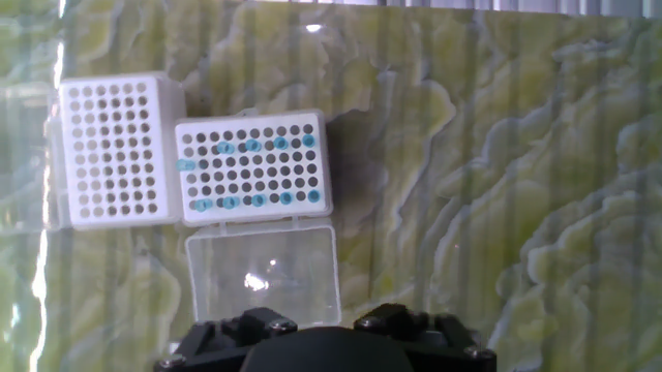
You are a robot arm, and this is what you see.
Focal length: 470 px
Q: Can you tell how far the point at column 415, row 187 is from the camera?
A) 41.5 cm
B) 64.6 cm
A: A
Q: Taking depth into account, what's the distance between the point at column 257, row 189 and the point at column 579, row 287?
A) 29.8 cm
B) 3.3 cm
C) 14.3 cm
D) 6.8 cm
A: A
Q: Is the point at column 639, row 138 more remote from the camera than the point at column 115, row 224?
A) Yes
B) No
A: A
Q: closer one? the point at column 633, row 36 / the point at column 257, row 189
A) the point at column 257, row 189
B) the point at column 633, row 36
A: A
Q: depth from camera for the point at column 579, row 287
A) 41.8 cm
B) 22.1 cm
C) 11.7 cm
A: A
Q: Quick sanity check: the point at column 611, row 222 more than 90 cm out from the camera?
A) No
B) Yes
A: A
